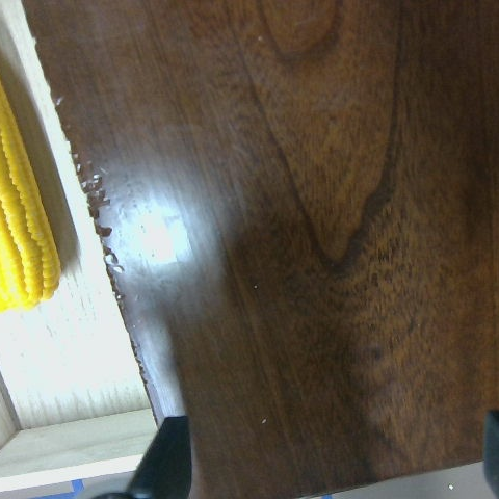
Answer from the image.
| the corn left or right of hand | left |
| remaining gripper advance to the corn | 9.9 cm |
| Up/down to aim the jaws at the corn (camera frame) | up |
